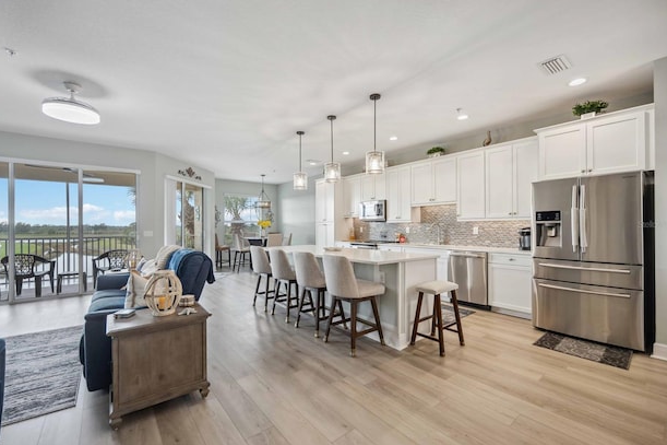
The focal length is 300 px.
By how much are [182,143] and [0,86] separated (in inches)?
93.0

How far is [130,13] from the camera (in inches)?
78.6

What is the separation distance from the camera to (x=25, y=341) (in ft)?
10.1

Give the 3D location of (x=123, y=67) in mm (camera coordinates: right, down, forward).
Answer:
(-1901, -1403, 2662)

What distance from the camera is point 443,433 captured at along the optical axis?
1.80 metres

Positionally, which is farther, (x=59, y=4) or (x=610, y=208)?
(x=610, y=208)

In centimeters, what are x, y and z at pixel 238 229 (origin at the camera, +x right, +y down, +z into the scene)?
(-315, 22, 975)

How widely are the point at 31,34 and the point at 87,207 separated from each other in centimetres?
387

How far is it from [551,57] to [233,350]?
157 inches

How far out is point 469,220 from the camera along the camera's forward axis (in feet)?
15.5

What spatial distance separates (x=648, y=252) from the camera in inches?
117

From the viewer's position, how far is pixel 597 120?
320 cm

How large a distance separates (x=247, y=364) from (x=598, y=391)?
9.14 feet

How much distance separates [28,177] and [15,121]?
1.13m

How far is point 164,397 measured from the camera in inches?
77.7

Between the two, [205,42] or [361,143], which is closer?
[205,42]

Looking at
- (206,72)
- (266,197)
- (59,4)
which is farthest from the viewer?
(266,197)

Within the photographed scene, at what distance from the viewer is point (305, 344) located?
3.09 metres

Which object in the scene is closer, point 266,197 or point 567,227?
point 567,227

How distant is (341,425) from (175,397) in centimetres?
116

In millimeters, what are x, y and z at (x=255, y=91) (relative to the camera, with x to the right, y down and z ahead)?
(-841, -1415, 3206)

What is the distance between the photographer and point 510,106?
3.72 meters

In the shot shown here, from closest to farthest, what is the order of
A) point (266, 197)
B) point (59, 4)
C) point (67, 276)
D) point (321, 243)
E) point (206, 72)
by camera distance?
point (59, 4) → point (206, 72) → point (67, 276) → point (321, 243) → point (266, 197)
